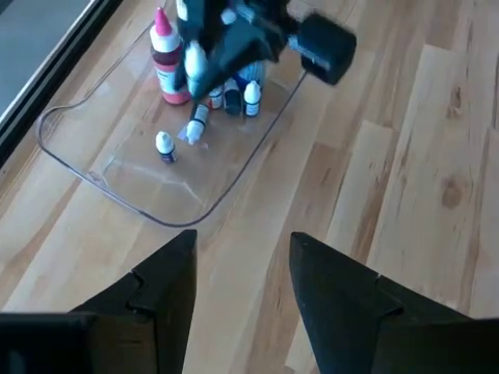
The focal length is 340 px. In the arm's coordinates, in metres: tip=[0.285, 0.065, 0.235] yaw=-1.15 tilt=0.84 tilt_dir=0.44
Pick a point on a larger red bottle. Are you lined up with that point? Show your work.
Larger red bottle: pixel (166, 42)
Where the gripper would land, going straight down: (236, 326)
Offset right in the image ≈ -0.062 m
Offset up in the image ≈ 0.240 m
Image right, in the arm's axes = (cos(yaw), sin(yaw)) = (cos(-1.15), sin(-1.15)) = (0.408, -0.913)
Image up, in the arm's axes = (-sin(yaw), cos(yaw)) = (0.913, 0.408)
Move = offset right × image right + offset up × image up = -0.062 × (0.408, -0.913) + 0.240 × (0.913, 0.408) = (0.194, 0.155) m
Goal = tip + move = (0.285, 0.065) + (0.194, 0.155) = (0.479, 0.220) m
Length of the move = √(0.194² + 0.155²) = 0.248 m
Lined up (within 0.02 m)? 0.248 ≥ 0.02, so no
